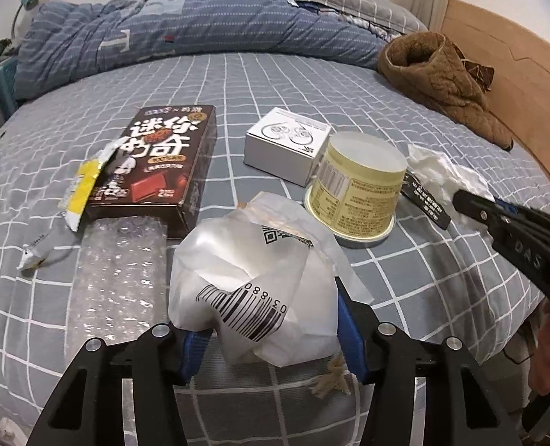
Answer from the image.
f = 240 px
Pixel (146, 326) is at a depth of 11.1 centimeters.
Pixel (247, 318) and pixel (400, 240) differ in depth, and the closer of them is pixel (247, 318).
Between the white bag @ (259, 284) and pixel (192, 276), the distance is 2.5 centimeters.
